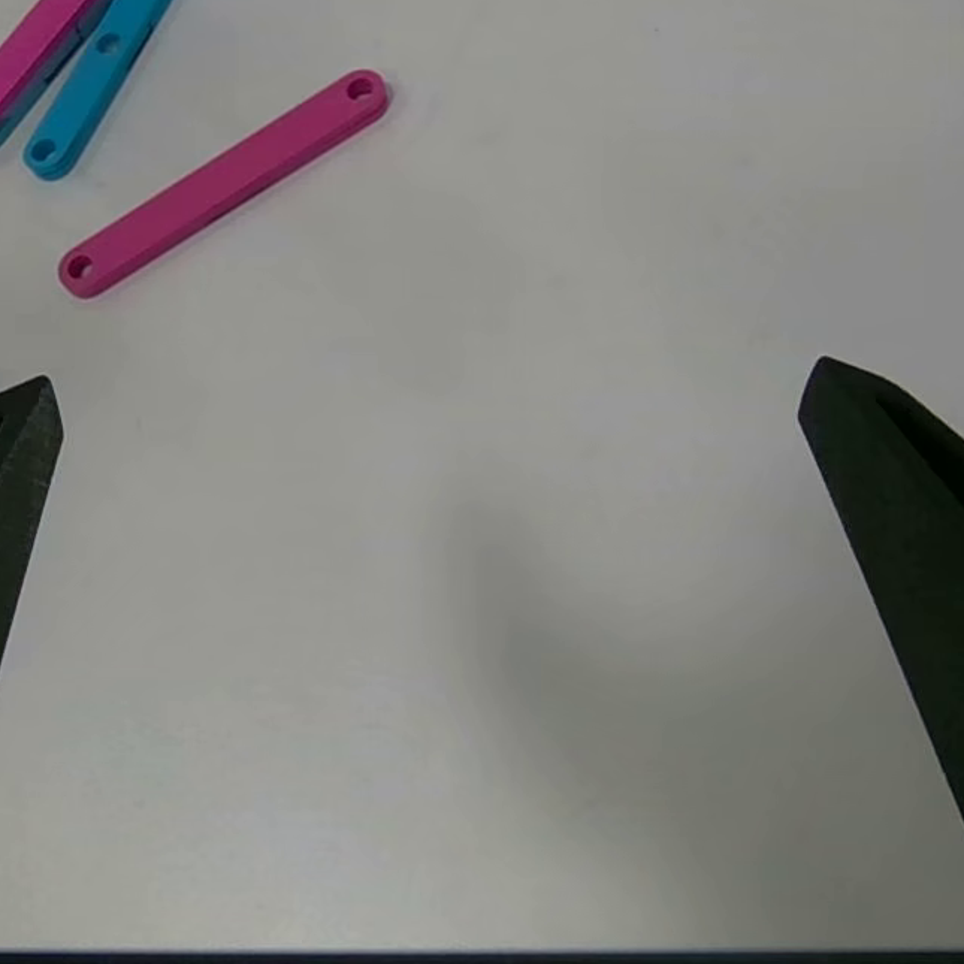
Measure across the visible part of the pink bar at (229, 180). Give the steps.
Real size ≈ 12.7 cm
Edge pixels: (64, 286), (384, 82)
Apparent size = √((384 - 64)² + (286 - 82)²) = 379 px
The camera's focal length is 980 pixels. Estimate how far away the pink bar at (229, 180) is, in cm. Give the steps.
Distance = focal length · real size / apparent size = 980 · 12.7 / 379 = 32.8 cm
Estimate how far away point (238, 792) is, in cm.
25.8
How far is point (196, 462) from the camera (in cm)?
29.8
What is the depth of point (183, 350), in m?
0.315
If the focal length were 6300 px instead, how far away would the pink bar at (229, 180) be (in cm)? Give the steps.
Distance = focal length · real size / apparent size = 6300 · 12.7 / 379 = 211.1 cm
